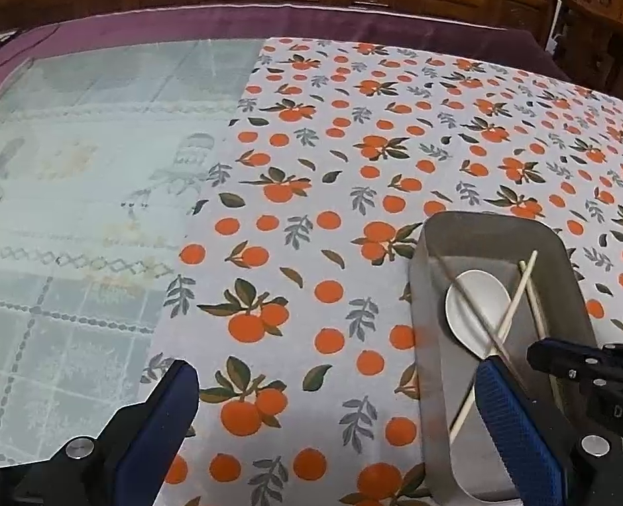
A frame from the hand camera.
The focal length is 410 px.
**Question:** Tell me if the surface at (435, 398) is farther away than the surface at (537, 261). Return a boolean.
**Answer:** false

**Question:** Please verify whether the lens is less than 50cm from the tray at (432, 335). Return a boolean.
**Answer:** true

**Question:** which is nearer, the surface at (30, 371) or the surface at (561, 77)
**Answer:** the surface at (30, 371)

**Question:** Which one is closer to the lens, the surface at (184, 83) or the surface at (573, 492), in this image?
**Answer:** the surface at (573, 492)

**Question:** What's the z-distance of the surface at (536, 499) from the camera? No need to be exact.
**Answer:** approximately 7cm

